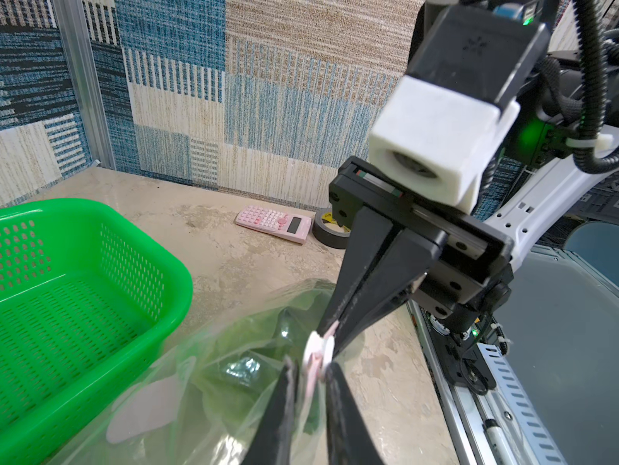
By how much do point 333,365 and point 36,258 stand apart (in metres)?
0.438

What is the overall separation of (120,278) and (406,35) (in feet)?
2.008

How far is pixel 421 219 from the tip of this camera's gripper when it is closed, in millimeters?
91

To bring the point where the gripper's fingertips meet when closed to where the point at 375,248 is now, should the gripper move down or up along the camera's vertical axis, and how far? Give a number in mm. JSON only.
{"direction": "up", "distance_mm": 40}

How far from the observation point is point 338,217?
0.175m

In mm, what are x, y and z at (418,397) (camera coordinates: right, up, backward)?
(138, -196, -333)

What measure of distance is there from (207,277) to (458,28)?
416 millimetres

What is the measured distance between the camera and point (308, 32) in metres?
0.491

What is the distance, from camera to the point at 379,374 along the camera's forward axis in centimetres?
34.7

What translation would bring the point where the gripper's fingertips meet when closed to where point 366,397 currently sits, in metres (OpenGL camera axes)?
(0.068, -0.139, -0.224)

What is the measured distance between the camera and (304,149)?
2.001ft

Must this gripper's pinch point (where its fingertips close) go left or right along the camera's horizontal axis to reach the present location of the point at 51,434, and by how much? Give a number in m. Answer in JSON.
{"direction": "left", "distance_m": 0.202}

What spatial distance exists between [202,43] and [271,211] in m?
0.341

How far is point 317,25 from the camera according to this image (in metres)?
0.484

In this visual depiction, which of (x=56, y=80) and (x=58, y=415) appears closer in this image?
(x=58, y=415)

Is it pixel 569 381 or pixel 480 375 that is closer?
pixel 480 375

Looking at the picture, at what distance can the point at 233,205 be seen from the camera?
23.37 inches

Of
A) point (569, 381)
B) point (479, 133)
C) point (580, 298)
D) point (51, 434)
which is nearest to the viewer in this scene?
point (479, 133)

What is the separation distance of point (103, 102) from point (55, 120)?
0.099 m

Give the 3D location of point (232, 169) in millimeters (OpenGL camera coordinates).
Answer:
(-193, 149, -649)

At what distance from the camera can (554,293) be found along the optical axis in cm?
56.6

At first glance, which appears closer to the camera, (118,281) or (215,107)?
(118,281)

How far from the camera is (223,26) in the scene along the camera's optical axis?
0.496 metres

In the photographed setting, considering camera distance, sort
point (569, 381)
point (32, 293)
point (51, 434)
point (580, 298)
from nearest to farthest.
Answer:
1. point (51, 434)
2. point (32, 293)
3. point (569, 381)
4. point (580, 298)

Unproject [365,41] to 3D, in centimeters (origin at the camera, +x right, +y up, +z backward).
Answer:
(10.7, 34.6, -49.2)

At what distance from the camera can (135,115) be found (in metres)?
0.598

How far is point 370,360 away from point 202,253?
0.312 m
